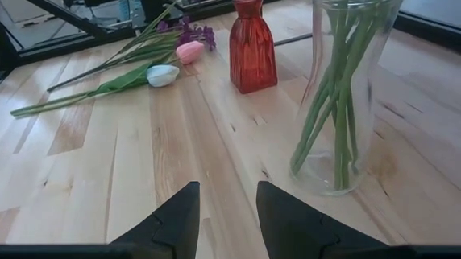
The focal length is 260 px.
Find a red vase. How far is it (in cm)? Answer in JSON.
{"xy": [252, 48], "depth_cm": 31.9}
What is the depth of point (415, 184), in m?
0.20
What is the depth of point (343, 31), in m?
0.14
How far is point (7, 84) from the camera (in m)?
0.54
